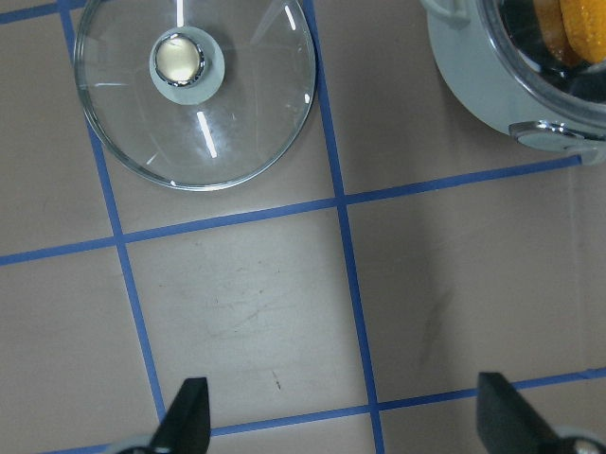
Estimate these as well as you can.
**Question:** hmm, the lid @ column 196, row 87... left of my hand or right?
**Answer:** left

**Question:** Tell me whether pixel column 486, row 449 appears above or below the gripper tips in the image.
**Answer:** below

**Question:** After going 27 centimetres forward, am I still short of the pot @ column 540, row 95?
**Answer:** no

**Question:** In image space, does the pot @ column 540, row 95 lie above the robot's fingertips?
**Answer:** yes

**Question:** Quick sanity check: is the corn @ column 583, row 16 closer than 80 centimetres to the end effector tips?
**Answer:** yes

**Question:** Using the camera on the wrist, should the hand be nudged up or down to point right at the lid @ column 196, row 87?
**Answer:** up

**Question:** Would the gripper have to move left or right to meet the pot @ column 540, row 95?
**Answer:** right

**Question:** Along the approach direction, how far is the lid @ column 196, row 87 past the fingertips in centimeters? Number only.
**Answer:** 25.7

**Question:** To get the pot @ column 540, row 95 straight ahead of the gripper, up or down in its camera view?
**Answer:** up

